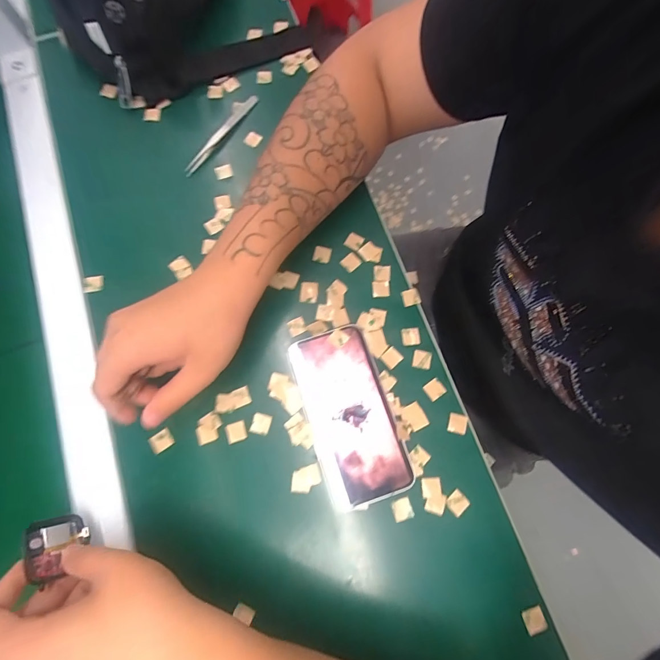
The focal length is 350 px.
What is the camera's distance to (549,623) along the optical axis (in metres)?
0.273

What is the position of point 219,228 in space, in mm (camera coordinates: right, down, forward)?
(-112, -103, 355)

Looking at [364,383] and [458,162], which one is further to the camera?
[458,162]

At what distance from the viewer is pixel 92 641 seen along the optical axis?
0.195 metres

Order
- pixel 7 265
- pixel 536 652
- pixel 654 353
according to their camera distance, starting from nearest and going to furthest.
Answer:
pixel 654 353 < pixel 536 652 < pixel 7 265

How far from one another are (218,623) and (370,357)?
213 millimetres

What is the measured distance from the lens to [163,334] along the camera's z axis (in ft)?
0.793

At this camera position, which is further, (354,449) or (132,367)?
(354,449)

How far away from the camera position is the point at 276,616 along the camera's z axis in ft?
0.925

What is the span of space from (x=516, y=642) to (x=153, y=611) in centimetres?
26.5

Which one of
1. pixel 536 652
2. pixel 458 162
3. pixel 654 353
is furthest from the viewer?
pixel 458 162

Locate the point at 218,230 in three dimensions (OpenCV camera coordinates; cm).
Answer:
(-11.3, -10.0, 35.4)

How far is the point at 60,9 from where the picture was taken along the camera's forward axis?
1.154 ft

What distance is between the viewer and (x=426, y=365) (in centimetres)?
32.0

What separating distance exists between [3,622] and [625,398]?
0.377 metres

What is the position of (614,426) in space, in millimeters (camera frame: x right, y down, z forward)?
(164, 55, 204)

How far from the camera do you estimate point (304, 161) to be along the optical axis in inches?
11.27

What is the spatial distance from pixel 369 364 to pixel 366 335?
2.8cm

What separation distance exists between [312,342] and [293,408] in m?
0.061

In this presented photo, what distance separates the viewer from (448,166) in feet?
3.940

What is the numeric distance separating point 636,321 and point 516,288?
0.106 metres

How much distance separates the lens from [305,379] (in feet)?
1.033
